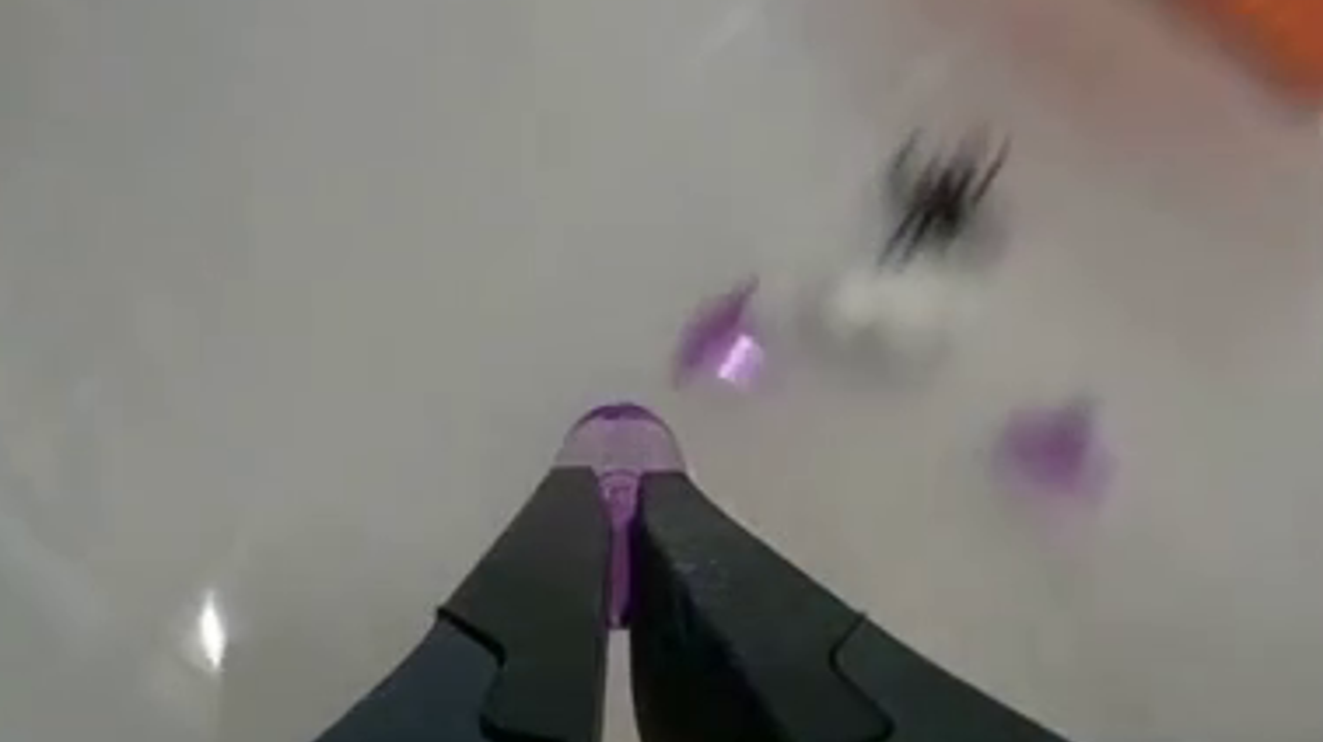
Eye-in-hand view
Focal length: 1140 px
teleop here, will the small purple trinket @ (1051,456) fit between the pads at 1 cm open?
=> No.
